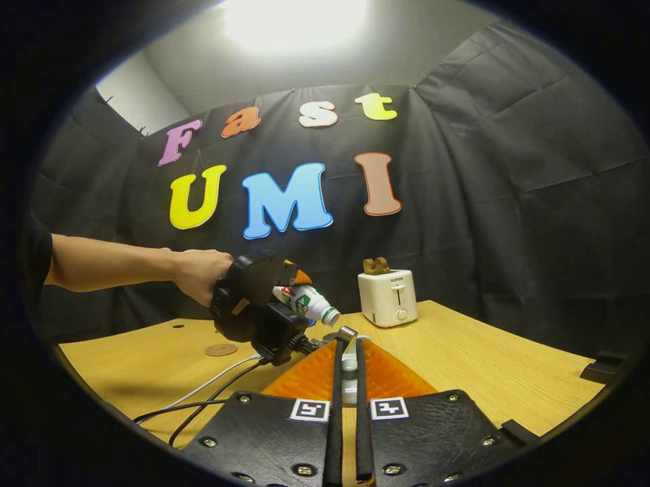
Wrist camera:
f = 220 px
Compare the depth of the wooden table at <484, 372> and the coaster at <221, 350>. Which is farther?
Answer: The coaster
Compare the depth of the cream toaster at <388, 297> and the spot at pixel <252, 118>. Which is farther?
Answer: The spot at pixel <252, 118>
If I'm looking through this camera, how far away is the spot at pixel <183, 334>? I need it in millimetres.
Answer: 591mm
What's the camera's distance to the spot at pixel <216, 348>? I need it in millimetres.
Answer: 468mm
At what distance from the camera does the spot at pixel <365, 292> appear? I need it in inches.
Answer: 24.8in
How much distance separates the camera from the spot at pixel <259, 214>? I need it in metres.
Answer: 0.833m
